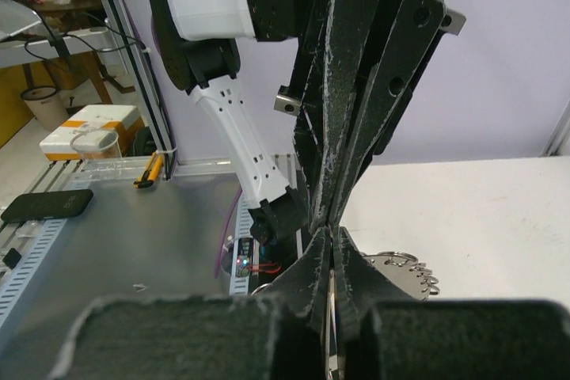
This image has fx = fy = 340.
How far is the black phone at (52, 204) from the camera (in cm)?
65.1
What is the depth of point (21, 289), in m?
0.560
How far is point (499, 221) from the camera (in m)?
0.713
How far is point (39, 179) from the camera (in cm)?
77.0
